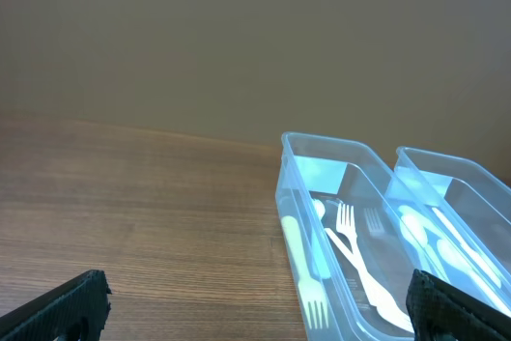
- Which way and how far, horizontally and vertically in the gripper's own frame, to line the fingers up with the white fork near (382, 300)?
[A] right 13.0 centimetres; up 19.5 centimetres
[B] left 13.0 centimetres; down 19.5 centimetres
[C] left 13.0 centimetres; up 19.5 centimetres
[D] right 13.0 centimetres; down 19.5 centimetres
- [D] right 13.0 centimetres; down 19.5 centimetres
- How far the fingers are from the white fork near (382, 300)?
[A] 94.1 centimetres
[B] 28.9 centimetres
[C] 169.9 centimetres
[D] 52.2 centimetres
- [B] 28.9 centimetres
